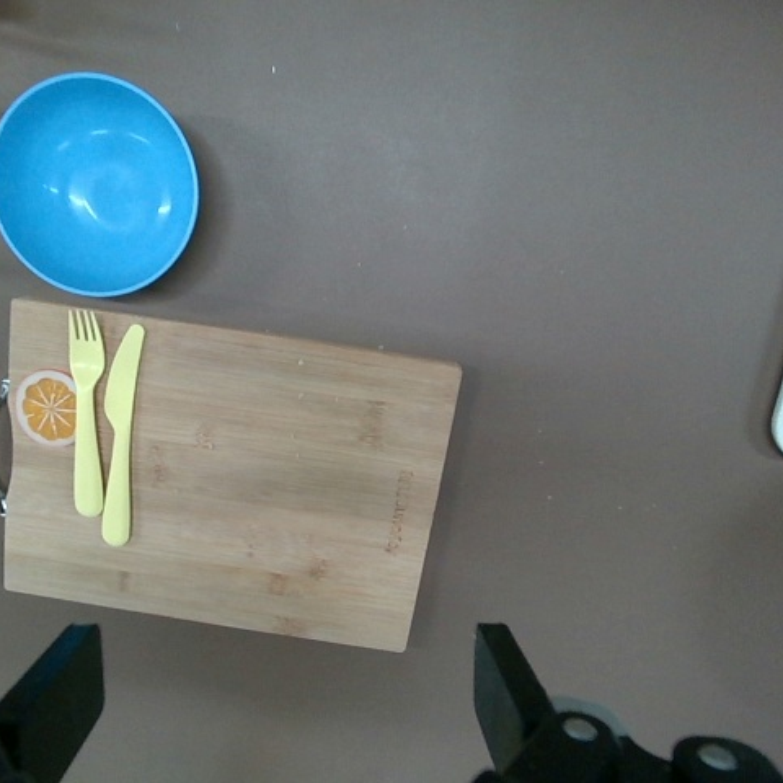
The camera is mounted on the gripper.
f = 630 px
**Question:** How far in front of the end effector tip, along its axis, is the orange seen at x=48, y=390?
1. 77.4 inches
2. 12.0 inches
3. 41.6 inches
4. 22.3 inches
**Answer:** 2. 12.0 inches

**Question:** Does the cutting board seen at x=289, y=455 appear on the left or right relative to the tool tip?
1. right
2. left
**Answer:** 2. left

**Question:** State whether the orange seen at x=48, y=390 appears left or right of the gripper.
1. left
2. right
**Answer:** 1. left

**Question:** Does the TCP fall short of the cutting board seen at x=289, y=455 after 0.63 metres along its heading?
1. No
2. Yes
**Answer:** 1. No

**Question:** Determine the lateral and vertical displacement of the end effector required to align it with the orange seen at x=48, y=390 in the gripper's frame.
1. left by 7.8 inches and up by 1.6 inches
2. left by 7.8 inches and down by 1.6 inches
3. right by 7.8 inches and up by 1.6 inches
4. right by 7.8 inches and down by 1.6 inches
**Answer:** 1. left by 7.8 inches and up by 1.6 inches

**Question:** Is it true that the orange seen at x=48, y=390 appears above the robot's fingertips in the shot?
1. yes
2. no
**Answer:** 1. yes

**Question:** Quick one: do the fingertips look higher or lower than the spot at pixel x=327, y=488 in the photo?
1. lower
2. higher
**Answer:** 1. lower

